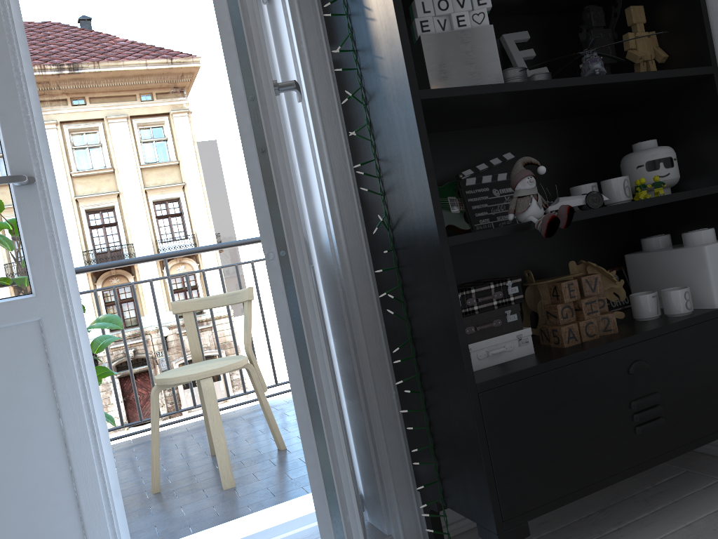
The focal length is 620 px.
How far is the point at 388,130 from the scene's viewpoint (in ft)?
4.44

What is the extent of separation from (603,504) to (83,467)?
4.30 feet

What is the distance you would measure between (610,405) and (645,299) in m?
0.34

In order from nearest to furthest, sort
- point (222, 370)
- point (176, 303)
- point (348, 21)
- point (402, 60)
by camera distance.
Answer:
point (402, 60) → point (348, 21) → point (222, 370) → point (176, 303)

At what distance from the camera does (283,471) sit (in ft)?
7.78

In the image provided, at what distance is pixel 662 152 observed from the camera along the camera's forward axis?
5.35 ft

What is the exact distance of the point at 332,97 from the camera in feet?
5.15

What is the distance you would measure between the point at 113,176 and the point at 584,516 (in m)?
23.3

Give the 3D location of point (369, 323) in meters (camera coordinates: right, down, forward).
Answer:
(0.03, 0.12, 1.57)

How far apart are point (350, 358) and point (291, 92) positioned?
704 millimetres

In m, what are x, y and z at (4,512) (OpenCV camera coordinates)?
(-0.79, 0.53, 1.38)

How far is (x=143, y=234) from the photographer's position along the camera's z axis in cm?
2269

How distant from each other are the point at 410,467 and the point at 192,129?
23.7 metres

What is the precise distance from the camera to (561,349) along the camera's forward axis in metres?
1.43

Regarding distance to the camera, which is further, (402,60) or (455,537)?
(455,537)

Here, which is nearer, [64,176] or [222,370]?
[222,370]

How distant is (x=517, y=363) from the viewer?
1383 mm

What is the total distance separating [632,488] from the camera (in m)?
1.70

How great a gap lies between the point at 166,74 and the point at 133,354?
10.3m

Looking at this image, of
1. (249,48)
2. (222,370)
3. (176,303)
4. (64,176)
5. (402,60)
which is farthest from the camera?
(64,176)

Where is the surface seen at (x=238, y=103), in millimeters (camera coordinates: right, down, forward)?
(-212, -302, 1099)

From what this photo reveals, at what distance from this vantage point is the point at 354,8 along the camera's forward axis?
4.57 ft

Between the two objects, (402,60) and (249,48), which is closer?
(249,48)
